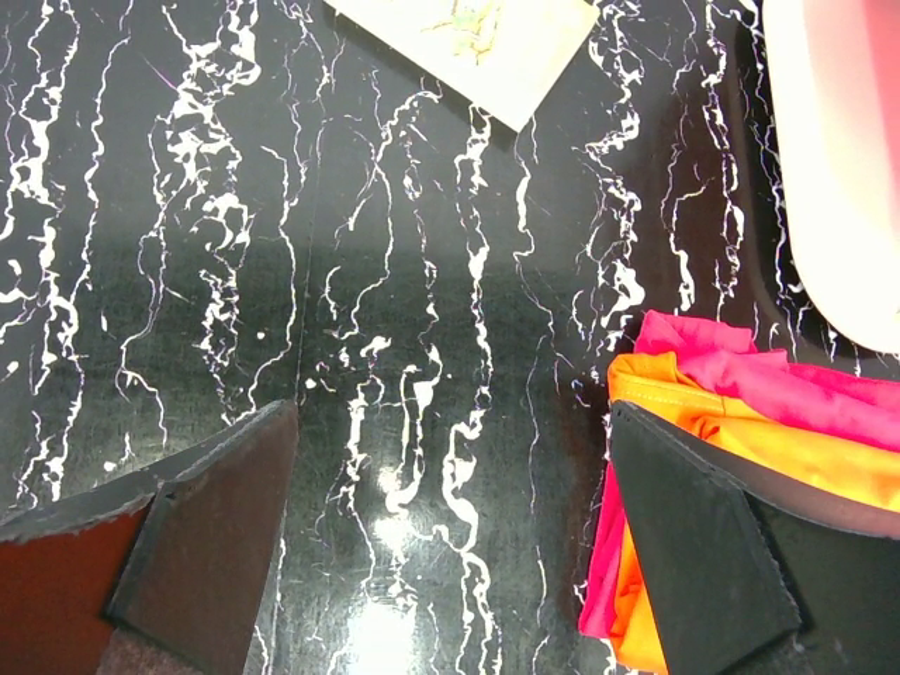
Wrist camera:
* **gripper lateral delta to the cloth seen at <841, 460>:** 0.244 m right
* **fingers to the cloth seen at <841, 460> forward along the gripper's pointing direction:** 0.082 m
